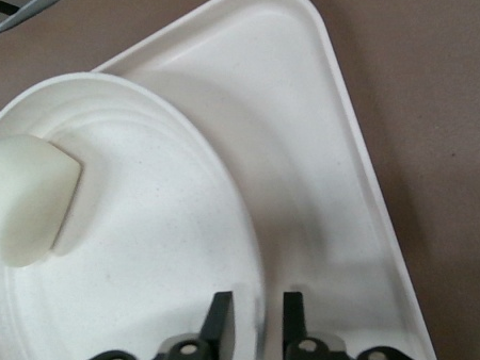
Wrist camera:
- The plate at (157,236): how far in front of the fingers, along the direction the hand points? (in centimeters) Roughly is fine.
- 4 cm
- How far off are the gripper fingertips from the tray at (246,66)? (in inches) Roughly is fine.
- 4 in
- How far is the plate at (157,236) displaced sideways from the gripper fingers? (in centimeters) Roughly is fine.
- 5 cm left
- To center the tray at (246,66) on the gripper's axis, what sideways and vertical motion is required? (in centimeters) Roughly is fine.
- 1 cm left, 10 cm up
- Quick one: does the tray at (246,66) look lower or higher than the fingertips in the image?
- higher
